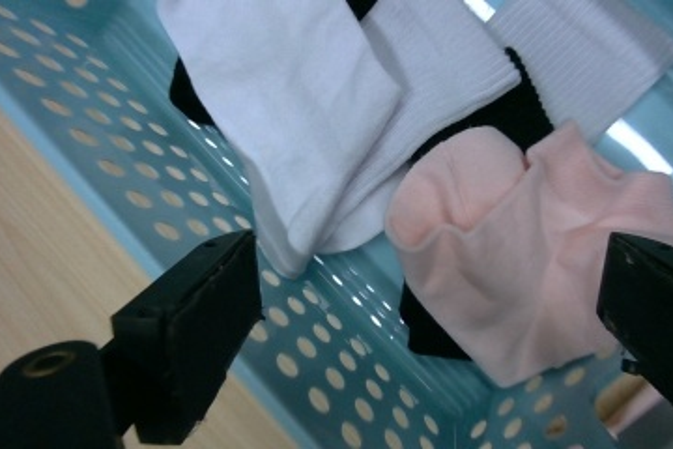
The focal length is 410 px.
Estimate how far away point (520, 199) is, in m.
0.14
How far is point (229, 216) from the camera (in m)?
0.17
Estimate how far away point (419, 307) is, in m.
0.17
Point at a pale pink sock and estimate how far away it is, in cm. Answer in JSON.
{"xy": [529, 253], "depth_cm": 14.4}
